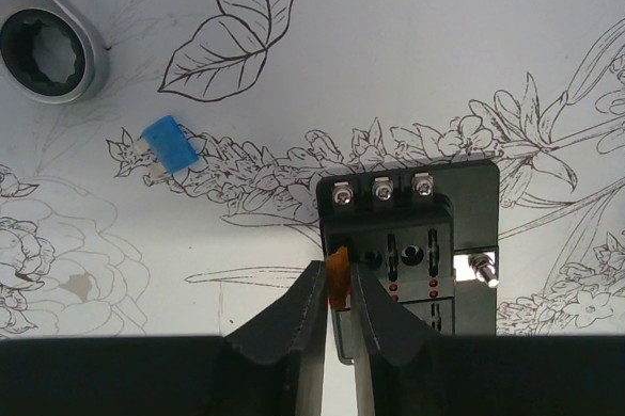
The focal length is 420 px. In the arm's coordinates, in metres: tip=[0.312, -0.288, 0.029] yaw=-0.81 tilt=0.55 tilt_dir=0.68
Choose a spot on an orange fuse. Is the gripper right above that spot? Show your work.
Orange fuse: pixel (338, 267)
Where the gripper would land: (324, 245)
Gap right in the picture ≈ 0.005 m
Gap up in the picture ≈ 0.004 m
Picture right, in the arm's axes = (cos(yaw), sin(yaw)) = (cos(-0.81), sin(-0.81)) = (0.689, -0.724)
Picture up, in the arm's axes = (-sin(yaw), cos(yaw)) = (0.724, 0.689)
Move = gap right × picture right + gap up × picture up = 0.005 × (0.689, -0.724) + 0.004 × (0.724, 0.689) = (0.006, -0.001) m
New position = tip + move = (0.312, -0.288) + (0.006, -0.001) = (0.318, -0.289) m
Length of the move = √(0.006² + (-0.001)²) = 0.006 m
Lined up (within 0.02 m)? 0.006 < 0.02, so yes
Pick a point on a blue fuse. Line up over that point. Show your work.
Blue fuse: pixel (167, 141)
Where the gripper would land: (324, 245)
Gap right in the picture ≈ -0.056 m
Gap up in the picture ≈ 0.044 m
Picture right, in the arm's axes = (cos(yaw), sin(yaw)) = (cos(-0.81), sin(-0.81)) = (0.689, -0.724)
Picture up, in the arm's axes = (-sin(yaw), cos(yaw)) = (0.724, 0.689)
Move = gap right × picture right + gap up × picture up = -0.056 × (0.689, -0.724) + 0.044 × (0.724, 0.689) = (-0.007, 0.071) m
New position = tip + move = (0.312, -0.288) + (-0.007, 0.071) = (0.305, -0.217) m
Length of the move = √((-0.007)² + 0.071²) = 0.071 m
Already lined up (within 0.02 m)? 0.071 ≥ 0.02, so no
